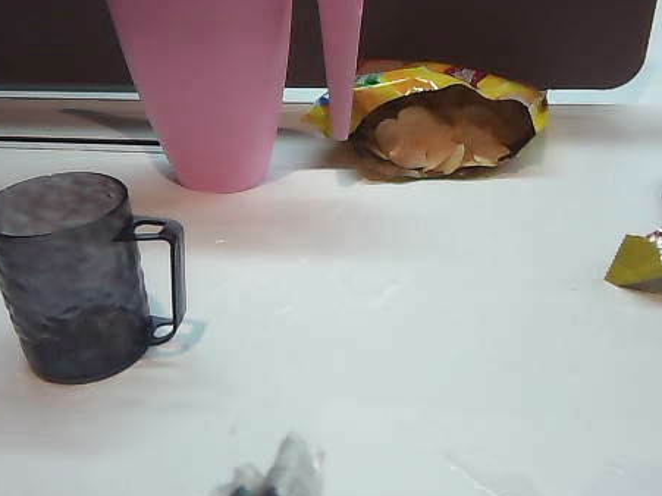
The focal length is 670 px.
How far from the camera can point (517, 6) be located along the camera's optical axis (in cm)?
67.1

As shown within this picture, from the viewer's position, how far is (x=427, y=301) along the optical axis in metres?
0.431

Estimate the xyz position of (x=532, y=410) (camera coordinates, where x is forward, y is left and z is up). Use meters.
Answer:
(0.347, -0.103, -0.083)

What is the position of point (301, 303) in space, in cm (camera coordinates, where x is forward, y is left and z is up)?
(43.3, 1.9, -3.6)

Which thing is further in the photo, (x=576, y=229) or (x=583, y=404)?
(x=576, y=229)

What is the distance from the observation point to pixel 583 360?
0.379m

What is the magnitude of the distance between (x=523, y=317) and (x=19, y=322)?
11.45 inches

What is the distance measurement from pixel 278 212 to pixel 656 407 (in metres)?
0.309

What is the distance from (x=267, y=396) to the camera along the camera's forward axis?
0.361m

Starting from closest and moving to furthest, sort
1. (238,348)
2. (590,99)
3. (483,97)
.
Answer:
1. (238,348)
2. (483,97)
3. (590,99)

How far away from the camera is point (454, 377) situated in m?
0.369

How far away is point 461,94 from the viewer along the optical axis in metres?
0.599

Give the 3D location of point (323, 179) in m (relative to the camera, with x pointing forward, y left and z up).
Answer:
(0.594, 0.007, 0.061)

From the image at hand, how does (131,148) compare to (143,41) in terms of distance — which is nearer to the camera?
(143,41)

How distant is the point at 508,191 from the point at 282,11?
0.771 ft

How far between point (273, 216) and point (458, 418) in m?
0.251

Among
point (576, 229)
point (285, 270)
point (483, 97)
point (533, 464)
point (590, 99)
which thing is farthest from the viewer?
point (590, 99)

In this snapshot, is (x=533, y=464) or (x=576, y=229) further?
(x=576, y=229)

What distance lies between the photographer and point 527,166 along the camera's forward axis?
601mm

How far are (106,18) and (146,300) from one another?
47.9 cm

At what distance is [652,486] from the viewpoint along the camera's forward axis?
305mm

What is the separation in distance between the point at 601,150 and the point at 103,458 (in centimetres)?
51.0

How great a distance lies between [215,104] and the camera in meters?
0.524
